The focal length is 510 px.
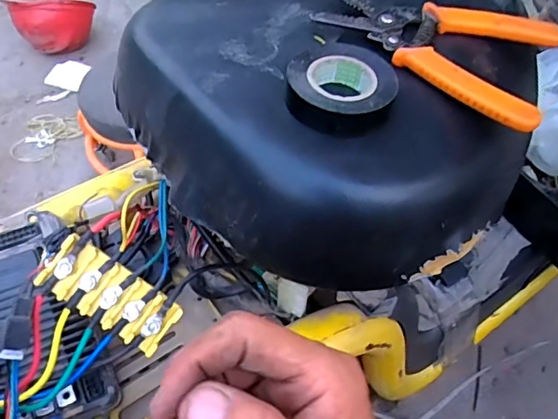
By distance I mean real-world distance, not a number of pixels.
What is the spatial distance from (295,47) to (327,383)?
214 mm

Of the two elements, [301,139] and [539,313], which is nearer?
[301,139]

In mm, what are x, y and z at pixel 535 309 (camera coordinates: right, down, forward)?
(473, 183, 942)

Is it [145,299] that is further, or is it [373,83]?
[145,299]

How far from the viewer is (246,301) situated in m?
0.40

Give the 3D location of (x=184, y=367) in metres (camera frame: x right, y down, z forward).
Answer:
(-0.036, 0.061, 0.196)

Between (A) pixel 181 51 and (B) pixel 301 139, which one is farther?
(A) pixel 181 51

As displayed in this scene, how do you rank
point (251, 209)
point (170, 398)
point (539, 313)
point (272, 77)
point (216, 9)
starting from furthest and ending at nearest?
point (539, 313)
point (216, 9)
point (272, 77)
point (251, 209)
point (170, 398)

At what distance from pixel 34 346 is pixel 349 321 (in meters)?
0.22

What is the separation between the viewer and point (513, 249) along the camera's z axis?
0.64 m

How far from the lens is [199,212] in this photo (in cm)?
30.3

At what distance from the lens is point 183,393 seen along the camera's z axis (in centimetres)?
19.4

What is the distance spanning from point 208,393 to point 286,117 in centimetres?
15.4

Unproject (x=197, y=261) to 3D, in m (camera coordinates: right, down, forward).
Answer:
(-0.067, 0.043, 0.419)

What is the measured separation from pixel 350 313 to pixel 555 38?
0.783ft

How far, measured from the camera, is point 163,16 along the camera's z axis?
14.22 inches

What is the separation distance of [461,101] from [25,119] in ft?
4.21

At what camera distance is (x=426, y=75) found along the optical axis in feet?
1.00

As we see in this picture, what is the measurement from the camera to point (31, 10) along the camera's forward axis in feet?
4.41

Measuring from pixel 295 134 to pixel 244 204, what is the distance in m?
0.05

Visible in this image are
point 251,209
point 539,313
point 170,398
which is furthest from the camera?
point 539,313

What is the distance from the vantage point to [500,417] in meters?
0.86

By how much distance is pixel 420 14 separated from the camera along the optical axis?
33.3 centimetres
